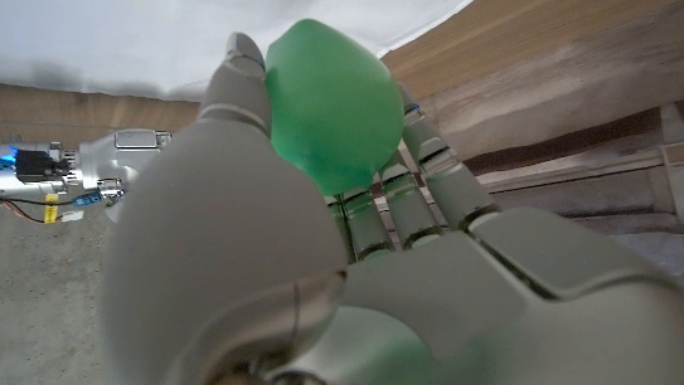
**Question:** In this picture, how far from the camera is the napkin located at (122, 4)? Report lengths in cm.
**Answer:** The napkin located at (122, 4) lies at roughly 23.7 centimeters from the camera.

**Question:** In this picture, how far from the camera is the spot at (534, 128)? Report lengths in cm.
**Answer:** The spot at (534, 128) lies at roughly 47.8 centimeters from the camera.

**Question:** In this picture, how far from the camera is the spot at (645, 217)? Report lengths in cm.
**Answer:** The spot at (645, 217) lies at roughly 37.6 centimeters from the camera.

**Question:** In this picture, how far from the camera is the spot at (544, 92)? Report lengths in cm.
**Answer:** The spot at (544, 92) lies at roughly 46.9 centimeters from the camera.

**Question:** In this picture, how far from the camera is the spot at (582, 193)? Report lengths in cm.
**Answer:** The spot at (582, 193) lies at roughly 42.3 centimeters from the camera.

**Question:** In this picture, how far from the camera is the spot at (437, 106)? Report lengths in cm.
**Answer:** The spot at (437, 106) lies at roughly 60.2 centimeters from the camera.

